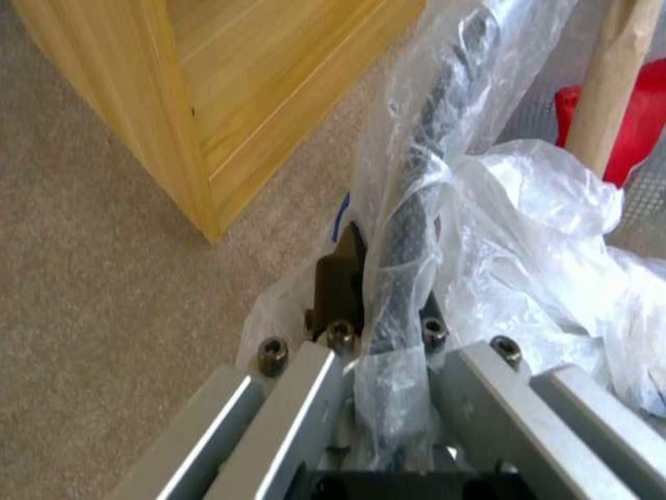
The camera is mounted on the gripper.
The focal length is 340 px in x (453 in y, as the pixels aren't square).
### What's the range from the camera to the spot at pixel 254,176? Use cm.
46

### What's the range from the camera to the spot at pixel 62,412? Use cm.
36

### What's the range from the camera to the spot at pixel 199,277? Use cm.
44

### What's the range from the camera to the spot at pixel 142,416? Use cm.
37

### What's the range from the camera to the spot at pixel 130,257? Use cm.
44

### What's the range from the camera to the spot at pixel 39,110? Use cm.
50

